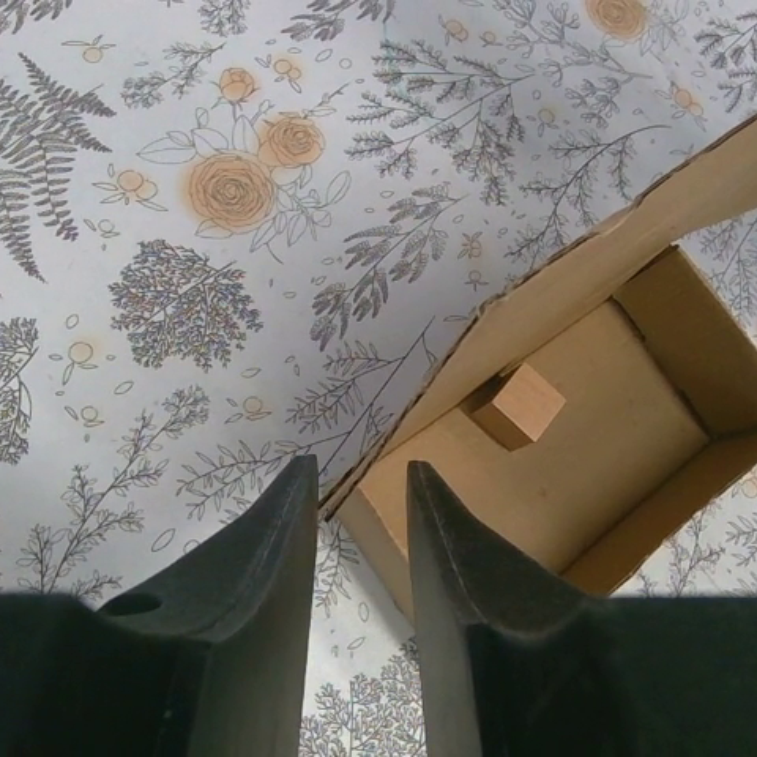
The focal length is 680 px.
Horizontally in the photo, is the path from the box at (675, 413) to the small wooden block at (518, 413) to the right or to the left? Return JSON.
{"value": "left"}
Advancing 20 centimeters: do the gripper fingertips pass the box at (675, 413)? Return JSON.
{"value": true}
